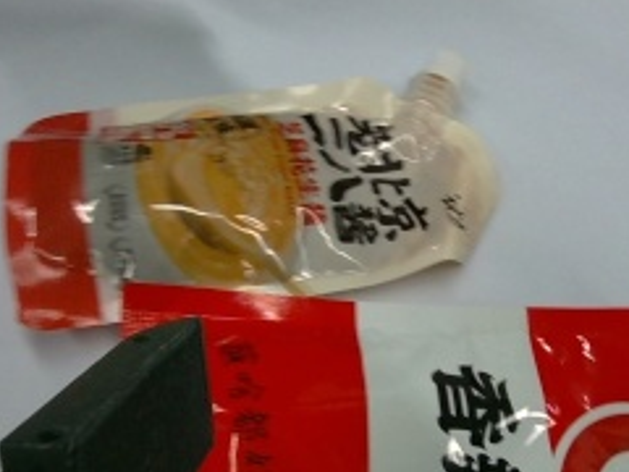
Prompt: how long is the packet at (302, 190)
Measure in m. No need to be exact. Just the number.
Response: 0.16

